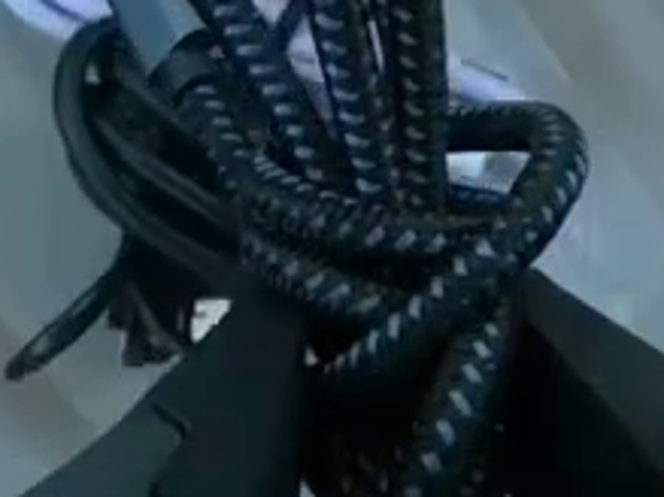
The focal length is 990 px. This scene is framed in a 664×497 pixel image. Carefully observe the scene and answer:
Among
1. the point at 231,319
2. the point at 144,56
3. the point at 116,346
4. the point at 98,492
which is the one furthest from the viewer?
the point at 116,346

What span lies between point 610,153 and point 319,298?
0.431ft

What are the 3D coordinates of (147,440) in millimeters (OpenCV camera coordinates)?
(-12, 13, 67)

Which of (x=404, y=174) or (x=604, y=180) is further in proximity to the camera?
(x=604, y=180)

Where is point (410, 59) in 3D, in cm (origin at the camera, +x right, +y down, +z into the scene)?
(0.8, -2.0, 10.0)

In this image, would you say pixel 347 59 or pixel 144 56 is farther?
pixel 144 56

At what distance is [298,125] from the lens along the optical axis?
101 millimetres

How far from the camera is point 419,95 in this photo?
10.1 cm

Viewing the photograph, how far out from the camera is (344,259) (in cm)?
9.3

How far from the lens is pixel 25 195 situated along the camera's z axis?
19.6cm

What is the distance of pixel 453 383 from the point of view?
0.087 metres

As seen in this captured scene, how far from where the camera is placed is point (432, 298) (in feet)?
0.290

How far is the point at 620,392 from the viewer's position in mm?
76

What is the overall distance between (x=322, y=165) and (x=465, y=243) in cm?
1.9

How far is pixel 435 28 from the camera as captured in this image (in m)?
0.100

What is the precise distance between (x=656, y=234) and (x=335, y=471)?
138mm

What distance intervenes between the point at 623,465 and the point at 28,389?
150 millimetres

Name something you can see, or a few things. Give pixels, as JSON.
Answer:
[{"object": "braided black USB-C cable", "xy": [316, 80]}]
